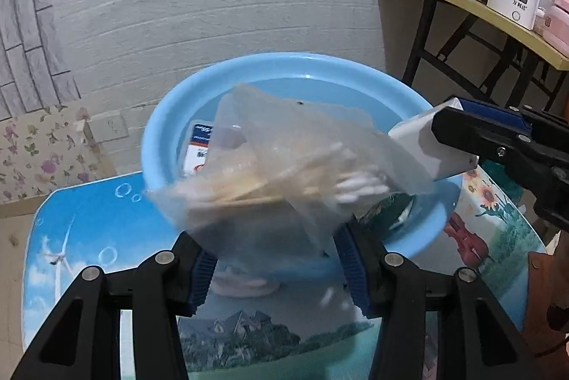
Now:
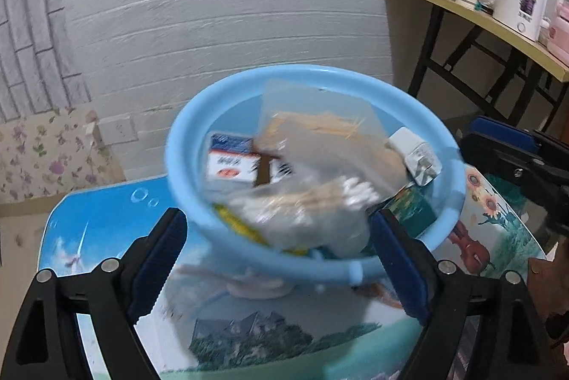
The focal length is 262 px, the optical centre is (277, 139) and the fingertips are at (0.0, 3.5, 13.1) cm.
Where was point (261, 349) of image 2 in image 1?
[245, 350]
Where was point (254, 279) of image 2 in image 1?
[237, 276]
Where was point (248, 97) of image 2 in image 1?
[231, 87]
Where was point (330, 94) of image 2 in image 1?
[316, 82]
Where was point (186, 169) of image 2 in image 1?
[161, 160]
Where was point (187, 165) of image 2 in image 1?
[164, 155]
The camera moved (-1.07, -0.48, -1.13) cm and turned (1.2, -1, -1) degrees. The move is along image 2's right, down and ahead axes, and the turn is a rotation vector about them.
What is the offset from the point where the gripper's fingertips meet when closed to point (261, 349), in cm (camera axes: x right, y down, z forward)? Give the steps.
In image 1: (245, 350)
Lens distortion: too large to triangulate
Depth by eye ~ 15.3 cm
Right of the camera ~ -1.3 cm
Down from the camera ~ 16.0 cm
From the fingertips = (right, down, depth) - fingertips = (-1.3, 16.0, 15.3) - (0.0, 3.5, 13.1) = (-1.3, 12.5, 2.2) cm
If I closed now, would that point be between the fingertips? no
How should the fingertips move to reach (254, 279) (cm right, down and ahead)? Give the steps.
In image 1: (237, 276)
Lens distortion: too large to triangulate
Depth by eye ~ 20.0 cm
Right of the camera ~ -1.9 cm
Down from the camera ~ 11.9 cm
From the fingertips = (right, down, depth) - fingertips = (-1.9, 11.9, 20.0) - (0.0, 3.5, 13.1) = (-1.9, 8.4, 6.9) cm
If I closed now, would that point be between the fingertips? no
